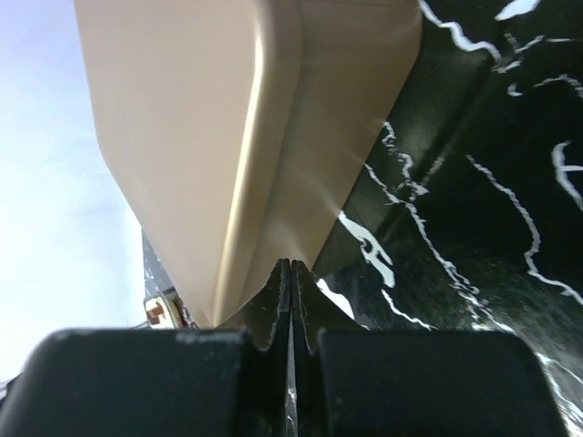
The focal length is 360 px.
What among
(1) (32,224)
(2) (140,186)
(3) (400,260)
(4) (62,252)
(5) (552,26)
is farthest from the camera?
(4) (62,252)

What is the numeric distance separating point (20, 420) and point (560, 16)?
0.127 metres

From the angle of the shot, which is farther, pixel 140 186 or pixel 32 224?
pixel 32 224

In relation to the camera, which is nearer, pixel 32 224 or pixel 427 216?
pixel 427 216

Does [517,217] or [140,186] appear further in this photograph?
[140,186]

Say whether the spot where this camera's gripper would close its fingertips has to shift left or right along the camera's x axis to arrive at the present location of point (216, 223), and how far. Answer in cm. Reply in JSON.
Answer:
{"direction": "left", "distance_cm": 2.9}

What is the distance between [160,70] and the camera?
0.142m

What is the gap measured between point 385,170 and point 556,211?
0.203ft

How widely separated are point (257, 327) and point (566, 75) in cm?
10.0

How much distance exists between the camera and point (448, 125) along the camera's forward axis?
120mm

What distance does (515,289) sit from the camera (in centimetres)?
11.6

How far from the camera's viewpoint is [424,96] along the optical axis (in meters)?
0.124

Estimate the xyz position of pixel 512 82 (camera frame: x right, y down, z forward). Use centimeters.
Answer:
(6.2, -4.0, 10.1)

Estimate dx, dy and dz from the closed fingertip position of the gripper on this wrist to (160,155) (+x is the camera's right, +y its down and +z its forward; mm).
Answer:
(-62, -51, 19)

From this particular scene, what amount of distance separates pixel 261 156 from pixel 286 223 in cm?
4.4

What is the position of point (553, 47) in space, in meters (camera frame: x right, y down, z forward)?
(0.067, -0.045, 0.091)

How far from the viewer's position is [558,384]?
113 millimetres

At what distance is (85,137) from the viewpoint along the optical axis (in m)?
0.467

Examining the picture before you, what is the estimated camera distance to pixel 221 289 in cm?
16.1

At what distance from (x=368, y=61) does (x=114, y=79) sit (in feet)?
0.493

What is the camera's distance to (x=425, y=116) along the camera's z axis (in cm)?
12.5

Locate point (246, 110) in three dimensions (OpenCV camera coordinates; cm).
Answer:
(-1.4, -3.2, 10.1)

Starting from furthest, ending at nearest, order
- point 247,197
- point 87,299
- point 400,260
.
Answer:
point 87,299, point 400,260, point 247,197

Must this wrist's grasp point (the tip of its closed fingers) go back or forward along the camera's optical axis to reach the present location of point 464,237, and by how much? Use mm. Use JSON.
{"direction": "back", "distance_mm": 23}

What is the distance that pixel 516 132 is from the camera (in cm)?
10.3

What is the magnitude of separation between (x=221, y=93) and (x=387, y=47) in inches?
2.10

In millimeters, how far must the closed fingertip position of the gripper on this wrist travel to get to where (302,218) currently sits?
23
